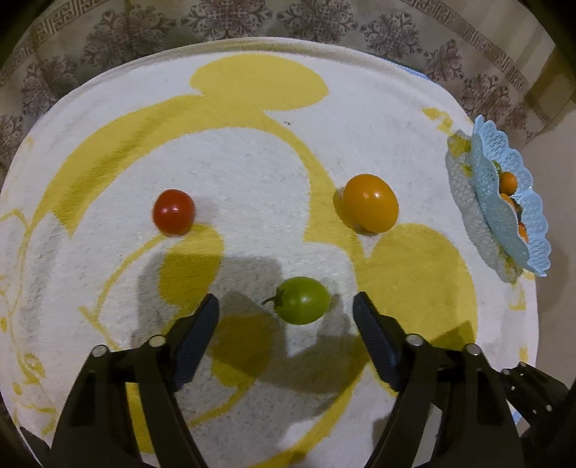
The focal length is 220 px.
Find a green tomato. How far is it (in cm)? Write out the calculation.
Pixel: (304, 301)
Endpoints: (283, 319), (319, 282)
Span in pixels = sqrt((319 - 283)**2 + (319 - 282)**2) = 52 px
Real span ~ 2.9 cm
Depth = focal length * real span / span in pixels = 220 * 2.9 / 52 = 12.3 cm
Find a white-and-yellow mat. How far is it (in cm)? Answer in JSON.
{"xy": [251, 144], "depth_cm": 16.2}
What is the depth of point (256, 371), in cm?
11.5
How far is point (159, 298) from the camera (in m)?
0.119
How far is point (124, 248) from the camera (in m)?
0.122
